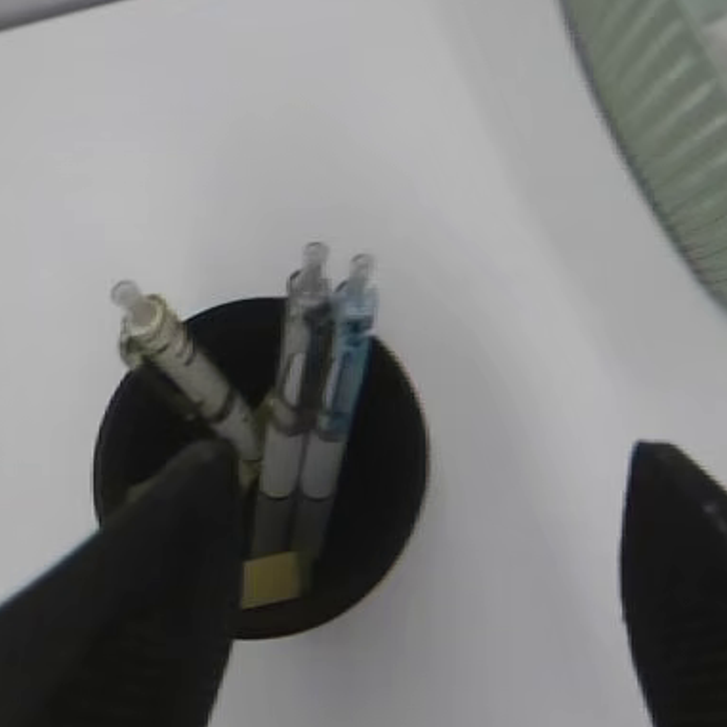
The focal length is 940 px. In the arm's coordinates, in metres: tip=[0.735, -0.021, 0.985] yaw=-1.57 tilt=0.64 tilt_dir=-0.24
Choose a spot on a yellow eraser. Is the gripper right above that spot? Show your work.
Yellow eraser: at (271, 577)
Where the gripper would land: (328, 500)
Gap right in the image ≈ -0.014 m
Gap up in the image ≈ -0.021 m
Image right, in the arm's axes = (cos(yaw), sin(yaw)) = (cos(-1.57), sin(-1.57)) = (0.001, -1.000)
Image up, in the arm's axes = (-sin(yaw), cos(yaw)) = (1.000, 0.001)
Move = gap right × image right + gap up × image up = -0.014 × (0.001, -1.000) + (-0.021) × (1.000, 0.001) = (-0.021, 0.014) m
Goal = tip + move = (0.735, -0.021) + (-0.021, 0.014) = (0.714, -0.007) m
Length of the move = √((-0.021)² + 0.014²) = 0.025 m
Lined up (within 0.02 m)? 0.025 ≥ 0.02, so no
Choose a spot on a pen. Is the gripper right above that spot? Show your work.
Pen: at (153, 340)
Where the gripper would land: (328, 500)
Gap right in the image ≈ -0.046 m
Gap up in the image ≈ 0.036 m
Image right, in the arm's axes = (cos(yaw), sin(yaw)) = (cos(-1.57), sin(-1.57)) = (0.001, -1.000)
Image up, in the arm's axes = (-sin(yaw), cos(yaw)) = (1.000, 0.001)
Move = gap right × image right + gap up × image up = -0.046 × (0.001, -1.000) + 0.036 × (1.000, 0.001) = (0.036, 0.046) m
Goal = tip + move = (0.735, -0.021) + (0.036, 0.046) = (0.771, 0.025) m
Length of the move = √(0.036² + 0.046²) = 0.058 m
Lined up (within 0.02 m)? 0.058 ≥ 0.02, so no
